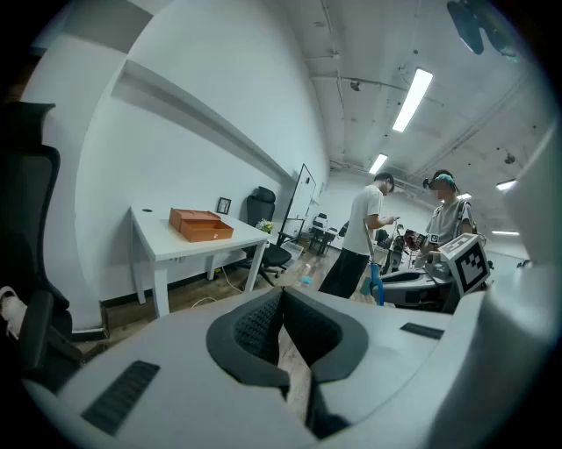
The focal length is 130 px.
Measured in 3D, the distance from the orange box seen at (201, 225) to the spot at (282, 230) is one hundred seventy-nine centimetres.
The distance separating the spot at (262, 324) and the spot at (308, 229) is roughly five hundred thirty-three centimetres.
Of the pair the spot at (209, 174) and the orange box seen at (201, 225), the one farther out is the spot at (209, 174).
